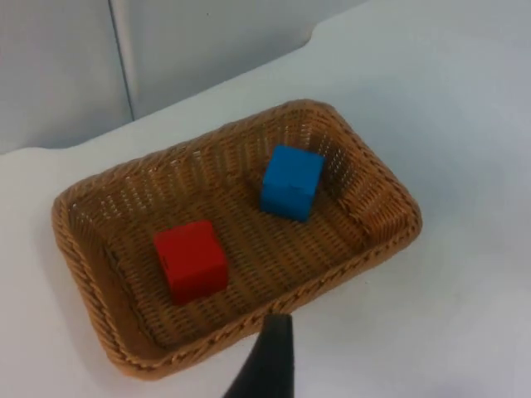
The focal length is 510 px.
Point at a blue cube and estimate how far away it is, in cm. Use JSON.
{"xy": [294, 169], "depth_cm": 47.9}
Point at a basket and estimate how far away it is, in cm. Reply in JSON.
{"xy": [284, 261], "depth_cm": 48.5}
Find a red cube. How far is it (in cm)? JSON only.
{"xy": [192, 257], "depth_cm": 42.0}
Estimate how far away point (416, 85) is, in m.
0.660
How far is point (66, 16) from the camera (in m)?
0.478
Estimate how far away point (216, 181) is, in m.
0.517
